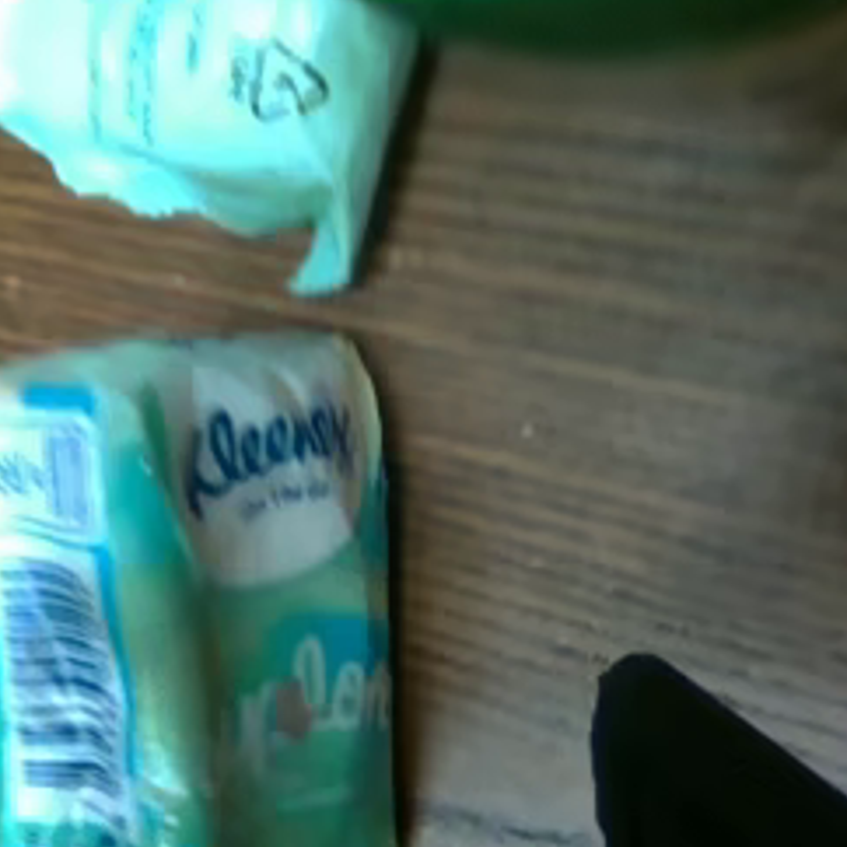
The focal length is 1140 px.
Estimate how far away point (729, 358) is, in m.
0.13
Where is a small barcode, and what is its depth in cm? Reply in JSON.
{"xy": [61, 677], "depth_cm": 11.4}
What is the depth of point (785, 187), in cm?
12.5
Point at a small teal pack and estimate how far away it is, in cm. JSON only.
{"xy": [173, 460], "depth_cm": 11.3}
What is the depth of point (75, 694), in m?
0.11
